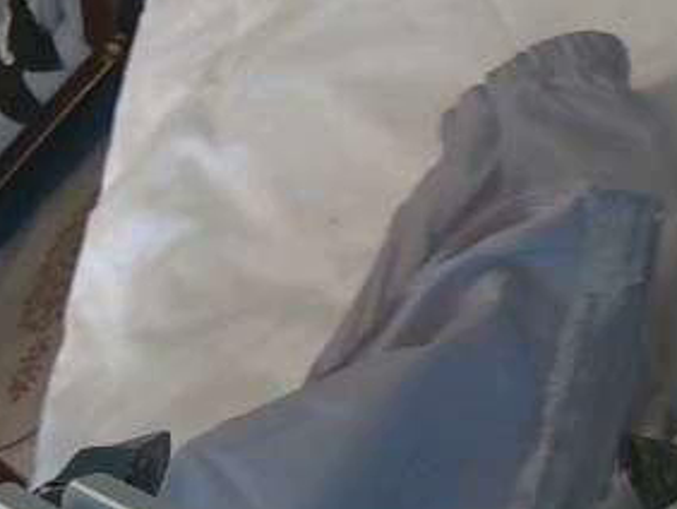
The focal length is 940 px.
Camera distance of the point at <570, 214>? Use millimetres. The distance from the camera to the point at <570, 214> is 252 mm.
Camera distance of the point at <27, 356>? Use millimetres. The distance from the camera to the point at <27, 356> is 2774 mm.
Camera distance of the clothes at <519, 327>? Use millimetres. The distance from the camera to the clothes at <519, 327> is 239 mm.
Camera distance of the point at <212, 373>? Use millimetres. The distance from the camera to the point at <212, 373> is 486 mm.
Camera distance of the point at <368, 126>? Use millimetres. The distance from the camera to the point at <368, 126> is 493 mm.
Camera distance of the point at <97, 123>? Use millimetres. The distance from the camera to the point at <97, 123> is 3578 mm.
